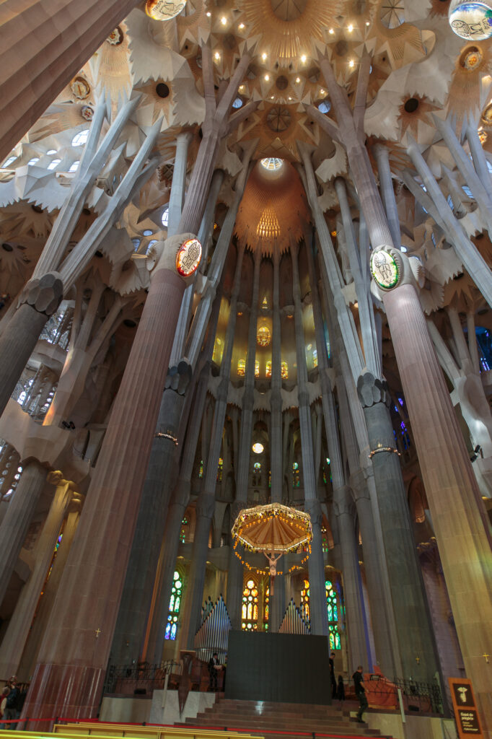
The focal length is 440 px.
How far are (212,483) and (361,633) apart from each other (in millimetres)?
8495

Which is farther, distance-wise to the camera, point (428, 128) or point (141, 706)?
point (428, 128)

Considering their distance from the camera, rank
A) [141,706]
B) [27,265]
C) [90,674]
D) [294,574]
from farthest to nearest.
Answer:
[294,574] → [27,265] → [141,706] → [90,674]

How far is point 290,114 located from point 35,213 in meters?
13.4

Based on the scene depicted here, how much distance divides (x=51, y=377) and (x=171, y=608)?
40.4 feet

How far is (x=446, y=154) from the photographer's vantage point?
1644 cm

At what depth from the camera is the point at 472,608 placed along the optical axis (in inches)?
320

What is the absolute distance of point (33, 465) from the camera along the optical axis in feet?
45.5

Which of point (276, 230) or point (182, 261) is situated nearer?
point (182, 261)

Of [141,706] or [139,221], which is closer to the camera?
[141,706]

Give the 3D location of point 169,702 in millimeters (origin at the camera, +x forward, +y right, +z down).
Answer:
(8898, -1552, 6725)

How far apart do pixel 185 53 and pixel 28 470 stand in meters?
16.6

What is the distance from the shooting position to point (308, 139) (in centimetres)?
2259

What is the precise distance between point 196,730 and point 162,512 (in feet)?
33.0

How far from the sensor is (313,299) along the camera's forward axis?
25625 millimetres

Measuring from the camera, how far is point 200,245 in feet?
43.1

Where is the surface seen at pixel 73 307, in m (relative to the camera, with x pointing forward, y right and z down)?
(21.45, -8.41, -3.00)

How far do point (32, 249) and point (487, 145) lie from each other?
19.1 metres

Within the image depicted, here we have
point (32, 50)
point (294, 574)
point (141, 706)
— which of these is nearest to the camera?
point (32, 50)

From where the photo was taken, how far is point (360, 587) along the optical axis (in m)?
18.0

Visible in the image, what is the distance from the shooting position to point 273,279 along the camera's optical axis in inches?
1159

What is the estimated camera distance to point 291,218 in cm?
2886

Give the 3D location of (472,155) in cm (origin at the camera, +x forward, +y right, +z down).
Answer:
(1518, 779, -737)
